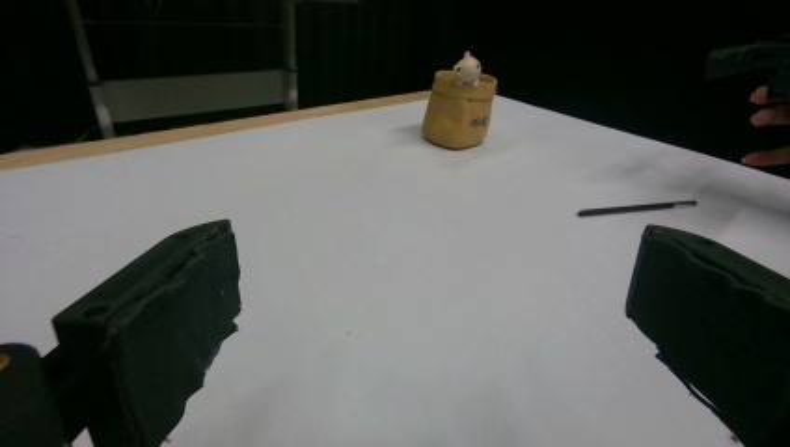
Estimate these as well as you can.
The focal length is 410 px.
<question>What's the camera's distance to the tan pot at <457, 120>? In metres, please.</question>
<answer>Roughly 0.463 metres from the viewpoint.</answer>
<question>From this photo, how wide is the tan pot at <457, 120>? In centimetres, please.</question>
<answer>Roughly 7.3 centimetres.</answer>
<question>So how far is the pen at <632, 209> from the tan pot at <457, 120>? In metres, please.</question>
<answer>Best guess: 0.204 metres.</answer>
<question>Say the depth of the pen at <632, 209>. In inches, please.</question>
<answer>Close to 15.2 inches.</answer>
